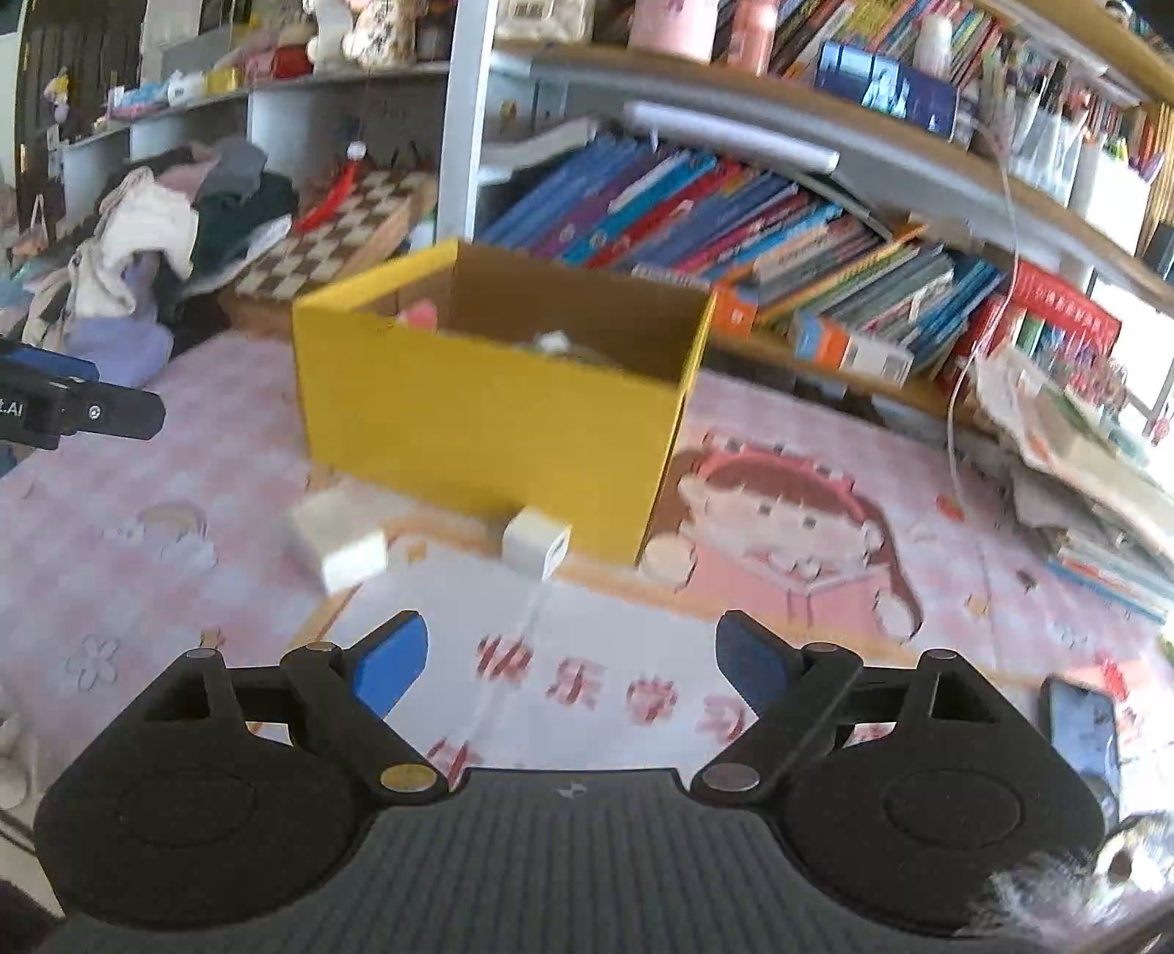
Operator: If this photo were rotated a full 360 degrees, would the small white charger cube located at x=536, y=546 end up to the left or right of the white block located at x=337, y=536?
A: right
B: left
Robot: A
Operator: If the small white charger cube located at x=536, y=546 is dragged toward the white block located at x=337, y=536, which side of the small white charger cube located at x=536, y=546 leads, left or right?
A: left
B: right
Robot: A
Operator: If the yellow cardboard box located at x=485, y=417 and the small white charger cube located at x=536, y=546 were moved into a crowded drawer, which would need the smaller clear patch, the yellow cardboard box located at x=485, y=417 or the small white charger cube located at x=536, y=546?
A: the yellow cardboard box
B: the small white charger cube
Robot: B
